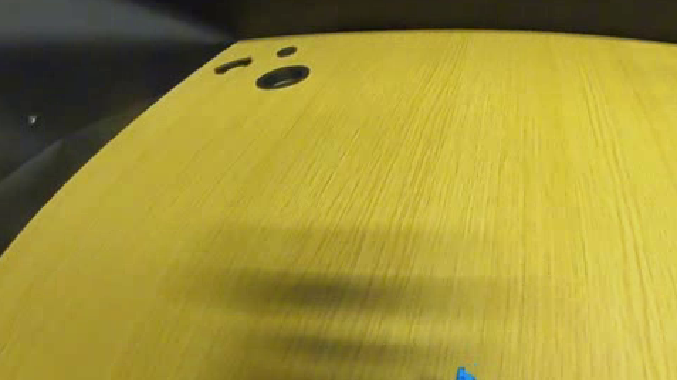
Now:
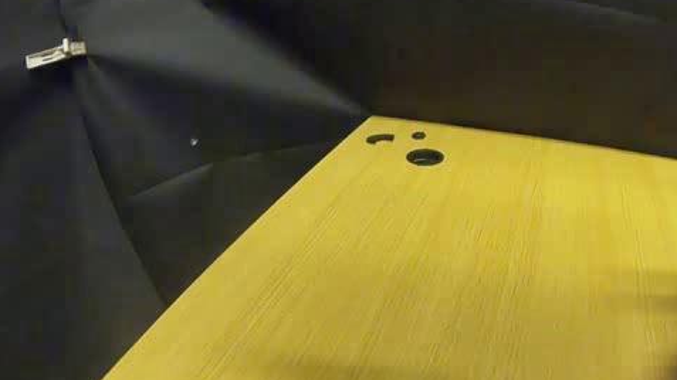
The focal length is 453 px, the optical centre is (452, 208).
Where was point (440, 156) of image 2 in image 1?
[305, 72]
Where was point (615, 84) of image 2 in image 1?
out of view
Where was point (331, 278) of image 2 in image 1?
[93, 300]
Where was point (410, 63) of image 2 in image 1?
out of view
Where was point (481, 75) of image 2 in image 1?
out of view
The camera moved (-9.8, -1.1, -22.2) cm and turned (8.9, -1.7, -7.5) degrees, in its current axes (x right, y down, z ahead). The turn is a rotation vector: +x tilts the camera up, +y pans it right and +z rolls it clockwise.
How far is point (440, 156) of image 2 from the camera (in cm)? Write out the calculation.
Same point in image 1: (305, 72)
Lens distortion: too large to triangulate
Depth ≈ 65.2 cm
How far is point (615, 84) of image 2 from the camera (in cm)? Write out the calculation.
Same point in image 1: out of view, so can't triangulate
Depth ≈ 58.9 cm
